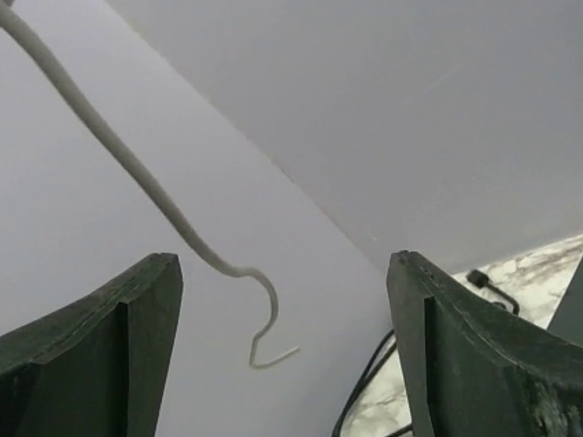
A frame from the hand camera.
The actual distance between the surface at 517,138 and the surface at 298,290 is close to 36 cm.
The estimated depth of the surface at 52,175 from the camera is 65 cm.
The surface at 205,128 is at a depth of 78 cm.
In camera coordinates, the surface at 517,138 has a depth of 57 cm.
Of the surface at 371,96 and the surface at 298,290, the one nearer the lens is the surface at 371,96.
